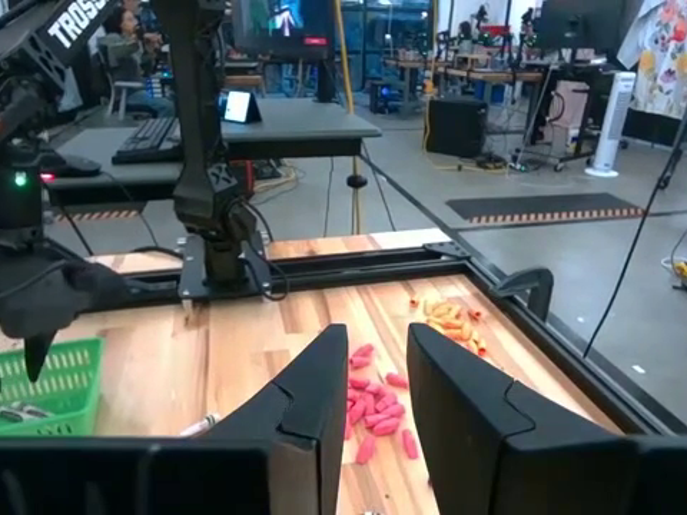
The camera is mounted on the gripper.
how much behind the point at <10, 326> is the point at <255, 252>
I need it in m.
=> 0.36 meters
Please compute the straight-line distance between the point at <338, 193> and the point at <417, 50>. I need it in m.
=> 2.73 meters
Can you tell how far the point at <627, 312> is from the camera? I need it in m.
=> 2.21 meters
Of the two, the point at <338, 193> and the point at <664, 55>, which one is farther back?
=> the point at <664, 55>
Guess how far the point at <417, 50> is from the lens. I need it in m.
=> 5.30 meters
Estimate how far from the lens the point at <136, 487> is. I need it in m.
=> 0.04 meters
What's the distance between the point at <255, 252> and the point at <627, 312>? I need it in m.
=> 2.14 meters
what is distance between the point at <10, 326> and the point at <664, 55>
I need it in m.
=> 5.29 meters
